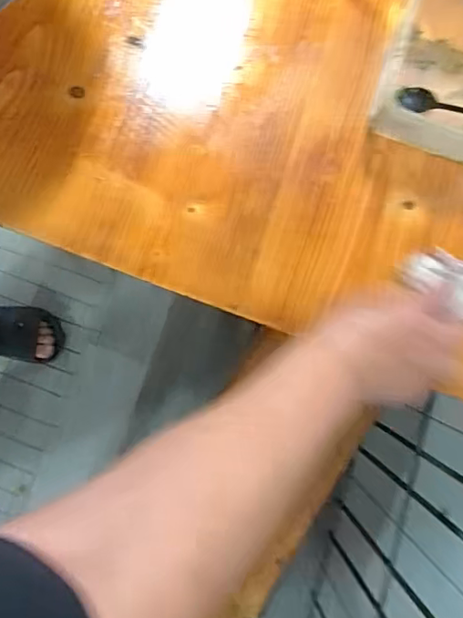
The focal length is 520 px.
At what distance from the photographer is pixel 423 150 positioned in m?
0.505

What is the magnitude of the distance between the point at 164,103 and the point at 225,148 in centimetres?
7.5

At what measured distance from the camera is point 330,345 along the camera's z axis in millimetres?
418

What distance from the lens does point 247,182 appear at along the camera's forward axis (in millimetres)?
493

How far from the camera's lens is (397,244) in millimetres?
505

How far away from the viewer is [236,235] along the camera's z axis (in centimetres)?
49.6

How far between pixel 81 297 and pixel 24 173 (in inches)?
26.75

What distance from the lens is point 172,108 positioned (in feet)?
1.563

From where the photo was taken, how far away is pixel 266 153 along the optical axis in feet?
1.611

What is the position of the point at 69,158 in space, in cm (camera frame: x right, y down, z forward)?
(-15.7, -14.9, 46.7)

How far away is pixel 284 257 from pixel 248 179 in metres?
0.082

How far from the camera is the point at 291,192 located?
1.634ft

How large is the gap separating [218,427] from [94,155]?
27.8cm

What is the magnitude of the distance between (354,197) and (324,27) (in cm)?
17.9

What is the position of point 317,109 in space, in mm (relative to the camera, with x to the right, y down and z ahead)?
(85, -202, 491)

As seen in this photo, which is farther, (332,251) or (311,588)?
(311,588)

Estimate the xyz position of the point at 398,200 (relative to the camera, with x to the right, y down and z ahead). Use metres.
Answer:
(0.159, -0.112, 0.506)

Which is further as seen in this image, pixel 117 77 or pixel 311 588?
pixel 311 588

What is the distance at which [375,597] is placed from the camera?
1070 mm

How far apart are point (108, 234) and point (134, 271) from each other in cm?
4.2
